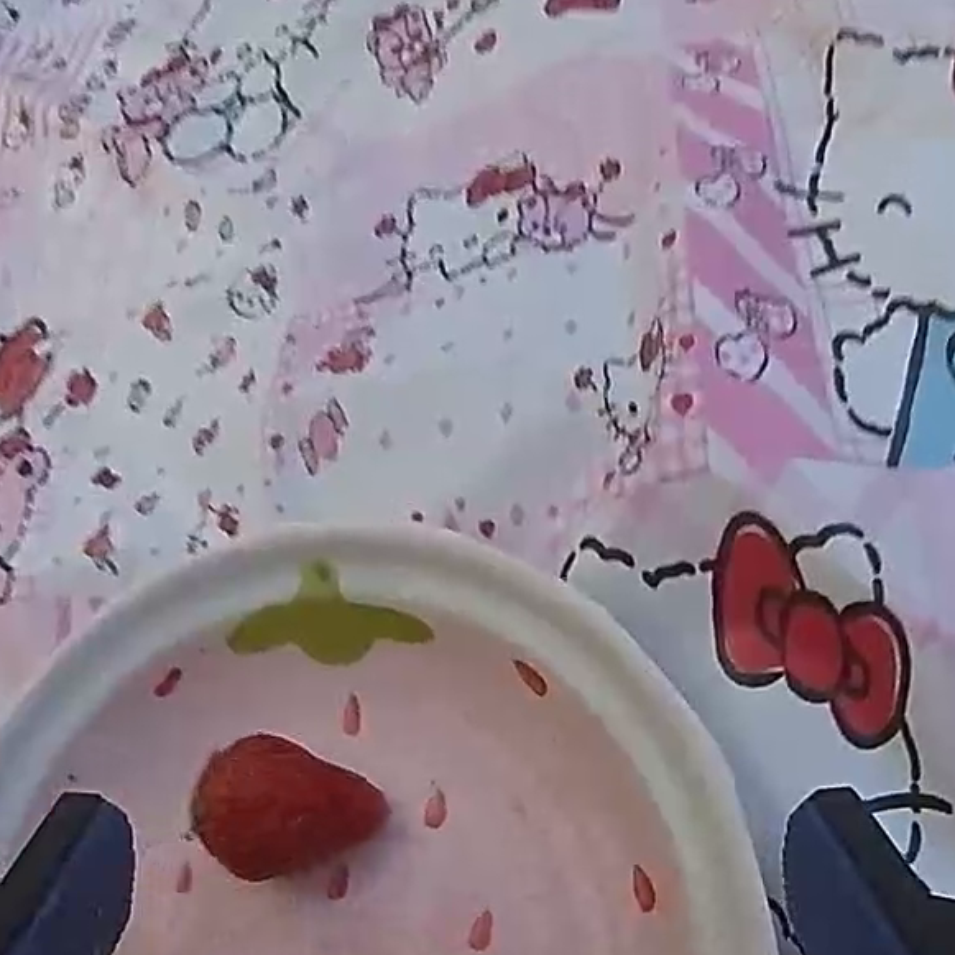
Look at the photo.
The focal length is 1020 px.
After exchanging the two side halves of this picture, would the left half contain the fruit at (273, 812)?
no
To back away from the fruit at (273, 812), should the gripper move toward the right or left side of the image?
right
